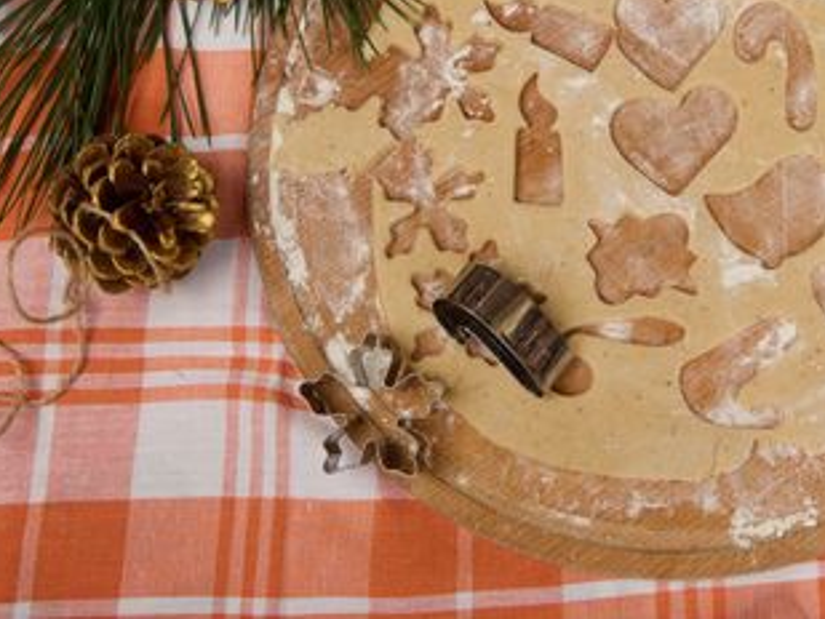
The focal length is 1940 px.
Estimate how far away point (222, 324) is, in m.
0.750
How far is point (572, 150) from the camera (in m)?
0.742
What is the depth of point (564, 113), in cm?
74.5
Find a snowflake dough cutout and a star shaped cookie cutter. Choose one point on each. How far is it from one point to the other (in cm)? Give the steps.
Snowflake dough cutout: pixel (433, 78), depth ≈ 74.7 cm
Star shaped cookie cutter: pixel (375, 409), depth ≈ 73.1 cm
Difference in the image plane ≈ 12.7 cm
Depth difference = 74.7 − 73.1 = 1.6 cm
Total distance = √(difference in the image plane² + depth difference²) = √(12.7² + 1.6²) = 12.8 cm
